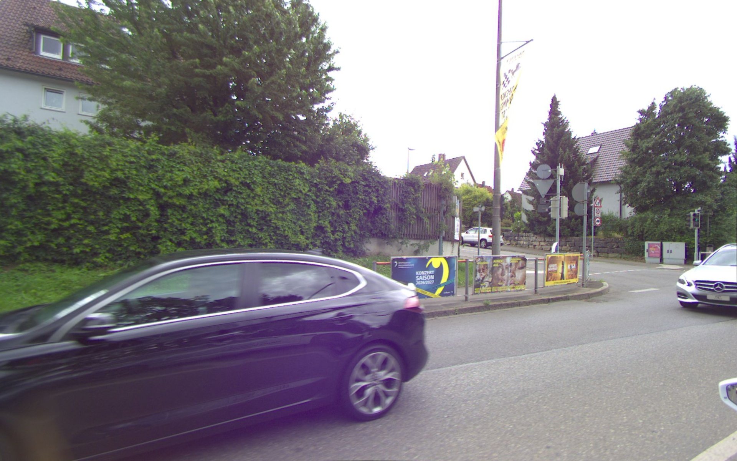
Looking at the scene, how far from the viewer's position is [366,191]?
12451mm

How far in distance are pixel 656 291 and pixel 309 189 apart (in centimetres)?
1072

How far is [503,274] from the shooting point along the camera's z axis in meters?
9.73

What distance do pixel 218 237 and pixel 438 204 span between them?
8.01 meters

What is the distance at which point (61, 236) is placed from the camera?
26.9ft

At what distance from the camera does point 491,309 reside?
8.42m

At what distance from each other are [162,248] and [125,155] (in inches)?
86.2

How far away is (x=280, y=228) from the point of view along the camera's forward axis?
35.0ft

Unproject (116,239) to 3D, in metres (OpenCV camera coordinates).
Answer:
(-5.88, 0.14, 8.71)

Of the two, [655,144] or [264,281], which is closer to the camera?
[264,281]

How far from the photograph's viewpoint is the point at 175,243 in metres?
9.40

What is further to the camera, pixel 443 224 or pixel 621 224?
pixel 621 224

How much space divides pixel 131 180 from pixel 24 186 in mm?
1877

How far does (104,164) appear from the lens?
837 cm

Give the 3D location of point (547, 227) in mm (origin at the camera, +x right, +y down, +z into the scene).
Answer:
(14132, -451, 30370)

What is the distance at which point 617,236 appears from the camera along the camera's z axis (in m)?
27.5

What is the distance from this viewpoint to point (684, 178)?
25.4 meters

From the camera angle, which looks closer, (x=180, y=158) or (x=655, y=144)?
(x=180, y=158)

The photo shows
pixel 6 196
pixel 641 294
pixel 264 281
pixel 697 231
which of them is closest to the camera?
pixel 264 281

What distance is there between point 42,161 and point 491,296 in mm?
10399

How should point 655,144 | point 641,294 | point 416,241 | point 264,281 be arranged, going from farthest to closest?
point 655,144
point 416,241
point 641,294
point 264,281

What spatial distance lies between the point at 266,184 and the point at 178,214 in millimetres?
2371

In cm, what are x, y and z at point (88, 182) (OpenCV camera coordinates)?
(-610, -104, 813)
